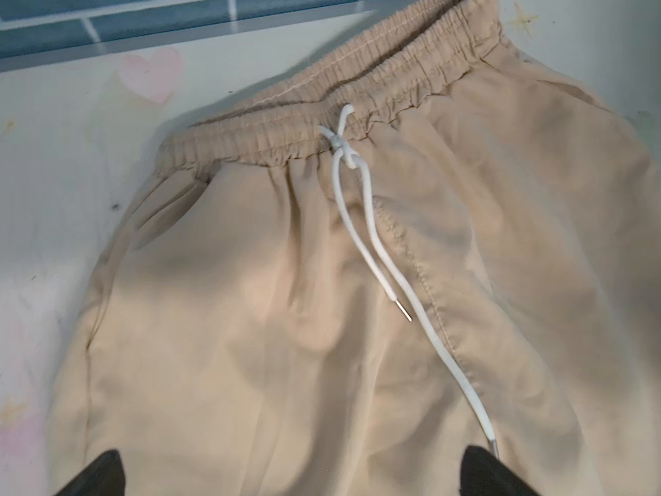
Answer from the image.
Question: Could you tell me how far to the left or right the gathered waistband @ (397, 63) is from the fingers? Reply in plain English.
Answer: Close to 0.10 meters to the right.

Question: how much sideways and how much vertical for the gripper to target the white drawstring
Reply in plain English.
Answer: Adjust 0.04 meters to the right and 0.04 meters up.

Question: How much space is there between your fingertips and the beige fabric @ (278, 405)? Reply in plain English.
Answer: The beige fabric is 0.16 meters away.

Question: In the direction the gripper is pointing, how far off is the white drawstring? Reply in plain English.
Answer: About 0.21 meters, forward only.

Question: what's the forward distance to the gathered waistband from the fingertips along the gripper's pointing direction
Reply in plain English.
Answer: Still 0.28 meters.

